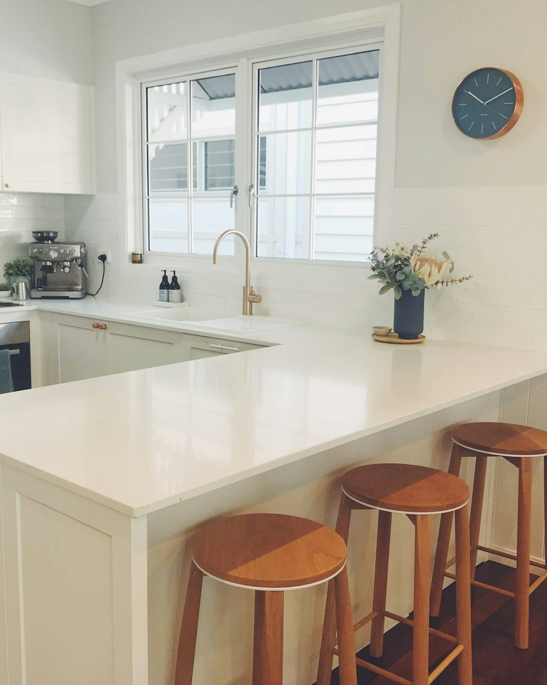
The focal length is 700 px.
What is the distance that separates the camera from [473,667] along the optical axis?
7.62 feet

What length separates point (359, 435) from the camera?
1.62 meters

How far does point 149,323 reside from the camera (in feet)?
11.4

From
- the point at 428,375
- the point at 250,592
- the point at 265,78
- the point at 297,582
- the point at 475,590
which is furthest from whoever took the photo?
the point at 265,78

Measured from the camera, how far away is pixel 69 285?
178 inches

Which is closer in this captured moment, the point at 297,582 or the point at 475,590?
the point at 297,582

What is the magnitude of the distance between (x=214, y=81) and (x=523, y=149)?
196 cm

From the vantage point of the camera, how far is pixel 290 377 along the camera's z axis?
221 centimetres

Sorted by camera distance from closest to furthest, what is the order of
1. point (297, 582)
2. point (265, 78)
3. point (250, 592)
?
point (297, 582) → point (250, 592) → point (265, 78)

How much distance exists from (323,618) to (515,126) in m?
2.04

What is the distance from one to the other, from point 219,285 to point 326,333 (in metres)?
0.97

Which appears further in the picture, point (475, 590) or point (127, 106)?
point (127, 106)

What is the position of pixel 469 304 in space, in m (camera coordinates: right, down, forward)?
(0.86, -0.17, 3.06)

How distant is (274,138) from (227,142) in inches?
13.7

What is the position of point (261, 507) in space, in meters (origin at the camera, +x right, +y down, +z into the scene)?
(-0.03, 0.45, 1.91)

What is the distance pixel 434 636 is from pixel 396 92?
229 cm

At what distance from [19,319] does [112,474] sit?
9.94ft

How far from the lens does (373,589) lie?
7.79 ft

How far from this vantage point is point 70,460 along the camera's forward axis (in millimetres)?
1360

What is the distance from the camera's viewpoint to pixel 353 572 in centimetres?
229

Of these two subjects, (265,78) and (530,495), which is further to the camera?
(265,78)

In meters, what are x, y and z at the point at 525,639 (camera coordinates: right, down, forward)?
(0.89, 1.04, 2.45)

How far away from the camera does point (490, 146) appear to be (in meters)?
2.91
